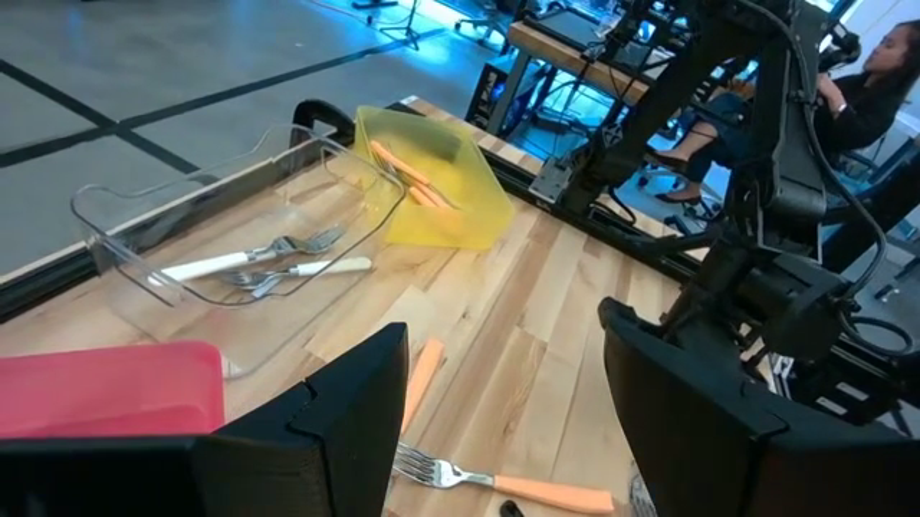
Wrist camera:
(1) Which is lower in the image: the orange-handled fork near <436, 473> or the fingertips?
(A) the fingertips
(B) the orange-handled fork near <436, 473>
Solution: (B)
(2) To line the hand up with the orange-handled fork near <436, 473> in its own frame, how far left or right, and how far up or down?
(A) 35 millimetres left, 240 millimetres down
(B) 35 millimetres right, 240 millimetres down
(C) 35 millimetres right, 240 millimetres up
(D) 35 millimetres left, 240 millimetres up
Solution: (A)
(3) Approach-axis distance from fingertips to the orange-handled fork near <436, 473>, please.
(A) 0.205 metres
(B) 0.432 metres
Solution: (A)
